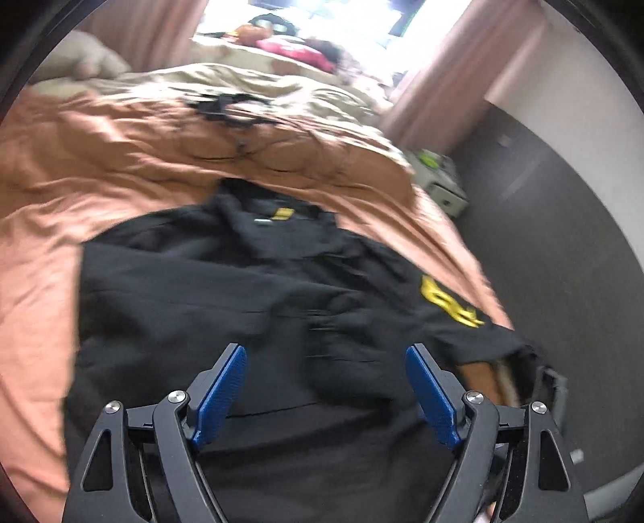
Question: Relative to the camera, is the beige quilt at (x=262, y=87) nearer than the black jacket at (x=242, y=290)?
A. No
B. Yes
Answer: A

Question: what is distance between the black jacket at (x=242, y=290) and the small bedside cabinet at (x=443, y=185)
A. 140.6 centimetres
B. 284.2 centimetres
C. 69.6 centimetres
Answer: A

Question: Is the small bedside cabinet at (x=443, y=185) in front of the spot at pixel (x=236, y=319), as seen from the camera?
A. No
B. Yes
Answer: A

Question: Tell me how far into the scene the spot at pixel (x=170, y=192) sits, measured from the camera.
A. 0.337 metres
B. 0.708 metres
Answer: A

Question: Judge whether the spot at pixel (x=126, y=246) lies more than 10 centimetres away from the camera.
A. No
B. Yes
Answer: B

